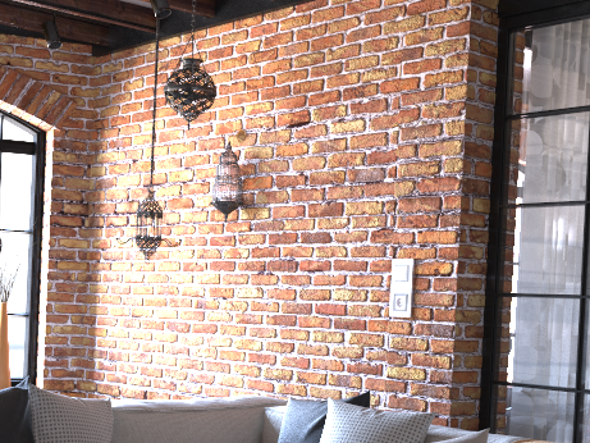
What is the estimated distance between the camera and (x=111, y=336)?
6.69m

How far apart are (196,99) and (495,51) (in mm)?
1620

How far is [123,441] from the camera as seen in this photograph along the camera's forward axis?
461cm

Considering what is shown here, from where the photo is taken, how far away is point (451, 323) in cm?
477

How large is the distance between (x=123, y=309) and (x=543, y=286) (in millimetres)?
2812

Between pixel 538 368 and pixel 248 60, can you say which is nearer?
pixel 538 368

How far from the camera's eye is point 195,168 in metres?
6.21

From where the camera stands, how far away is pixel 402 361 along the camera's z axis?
4948 millimetres

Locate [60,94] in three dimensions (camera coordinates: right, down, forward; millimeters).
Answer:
(-1416, -764, 6929)

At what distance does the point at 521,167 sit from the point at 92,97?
125 inches

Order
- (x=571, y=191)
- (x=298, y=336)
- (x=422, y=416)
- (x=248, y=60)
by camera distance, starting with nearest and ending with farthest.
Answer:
(x=422, y=416) → (x=571, y=191) → (x=298, y=336) → (x=248, y=60)

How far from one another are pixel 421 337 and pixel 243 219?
1.36 metres

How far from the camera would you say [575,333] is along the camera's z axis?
179 inches

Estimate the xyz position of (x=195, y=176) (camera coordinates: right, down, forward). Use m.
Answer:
(-0.54, -0.24, 6.21)

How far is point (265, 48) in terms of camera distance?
19.2ft

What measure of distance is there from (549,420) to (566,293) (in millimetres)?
519

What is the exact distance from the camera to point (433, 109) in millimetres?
4954

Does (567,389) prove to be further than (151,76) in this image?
No

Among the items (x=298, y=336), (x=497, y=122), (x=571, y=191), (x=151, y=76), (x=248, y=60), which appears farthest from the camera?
(x=151, y=76)

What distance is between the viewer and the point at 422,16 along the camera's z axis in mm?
5058

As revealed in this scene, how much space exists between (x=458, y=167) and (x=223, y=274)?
1.63m

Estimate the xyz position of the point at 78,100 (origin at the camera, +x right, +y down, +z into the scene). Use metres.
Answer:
(-1.32, -0.73, 7.01)
